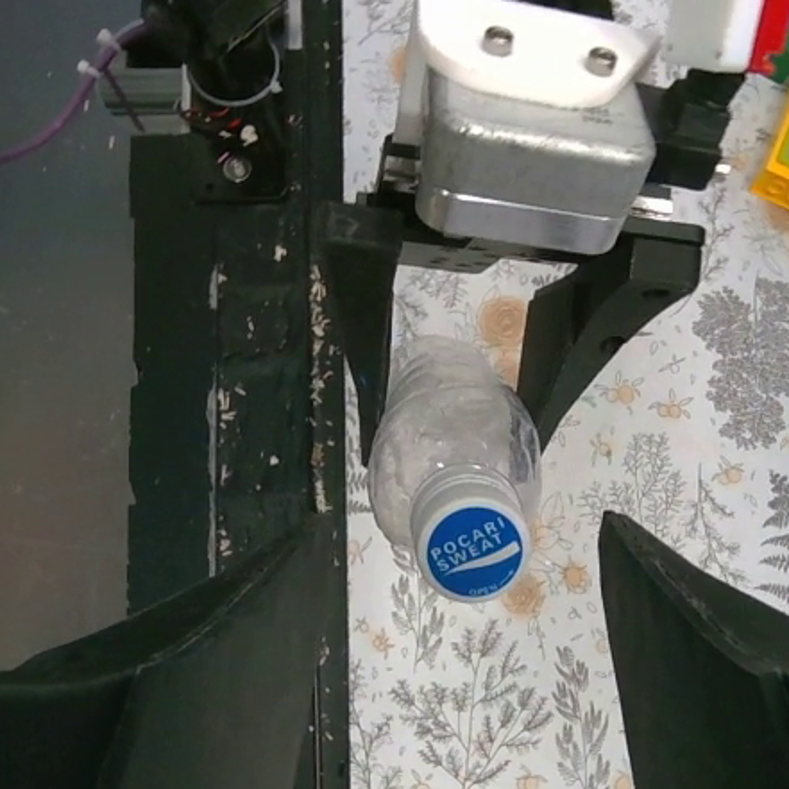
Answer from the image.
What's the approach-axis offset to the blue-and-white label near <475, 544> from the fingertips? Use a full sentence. The approach depth from the fingertips to the blue-and-white label near <475, 544> is about 1 centimetre.
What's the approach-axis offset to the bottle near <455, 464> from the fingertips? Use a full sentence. The approach depth from the fingertips to the bottle near <455, 464> is about 4 centimetres.
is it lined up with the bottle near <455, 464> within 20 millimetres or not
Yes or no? no
